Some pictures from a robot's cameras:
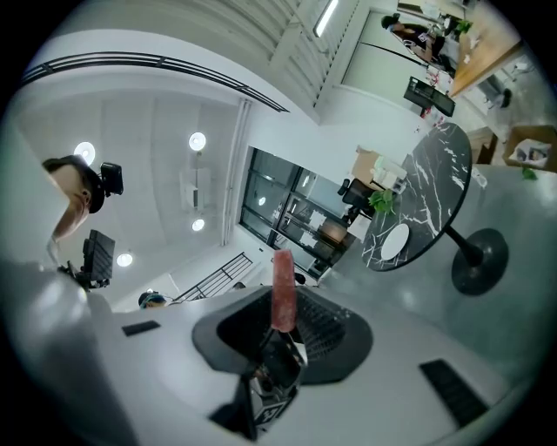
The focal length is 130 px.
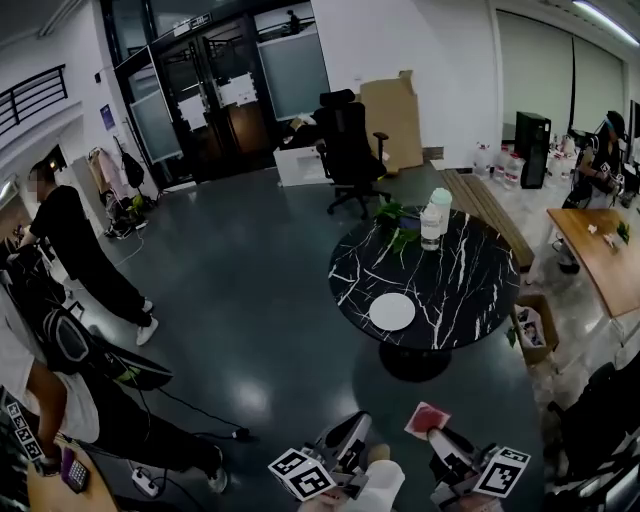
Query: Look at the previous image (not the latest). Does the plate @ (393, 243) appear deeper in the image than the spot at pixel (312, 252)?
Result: no
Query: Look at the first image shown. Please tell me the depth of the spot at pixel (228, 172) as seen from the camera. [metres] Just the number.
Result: 4.36
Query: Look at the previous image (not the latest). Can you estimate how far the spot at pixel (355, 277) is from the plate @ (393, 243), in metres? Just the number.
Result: 2.39
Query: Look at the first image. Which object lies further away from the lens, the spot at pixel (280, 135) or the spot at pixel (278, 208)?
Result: spot at pixel (278, 208)
